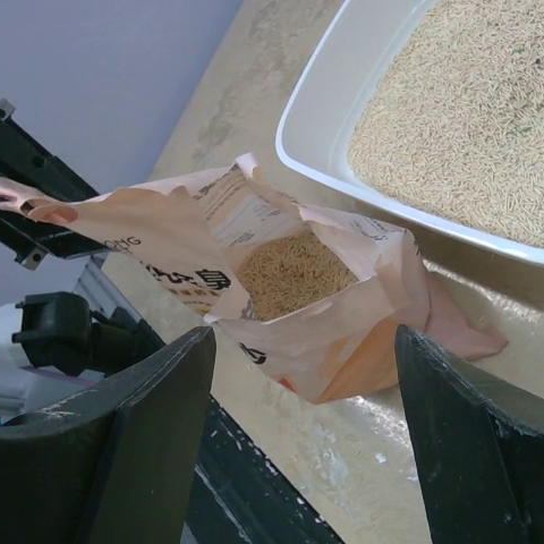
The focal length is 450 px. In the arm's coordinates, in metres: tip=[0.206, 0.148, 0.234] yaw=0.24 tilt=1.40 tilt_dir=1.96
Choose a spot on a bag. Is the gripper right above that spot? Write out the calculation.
Bag: pixel (193, 226)
Where the gripper would land: (510, 418)
Offset right in the image ≈ -0.052 m
Offset up in the image ≈ 0.058 m
Image right, in the arm's axes = (cos(yaw), sin(yaw)) = (cos(0.24), sin(0.24)) = (0.971, 0.238)
Image up, in the arm's axes = (-sin(yaw), cos(yaw)) = (-0.238, 0.971)
Move = offset right × image right + offset up × image up = -0.052 × (0.971, 0.238) + 0.058 × (-0.238, 0.971) = (-0.064, 0.044) m
Target = tip + move = (0.206, 0.148) + (-0.064, 0.044) = (0.142, 0.192) m
Length of the move = √((-0.064)² + 0.044²) = 0.078 m
Lined up (within 0.02 m)? 0.078 ≥ 0.02, so no
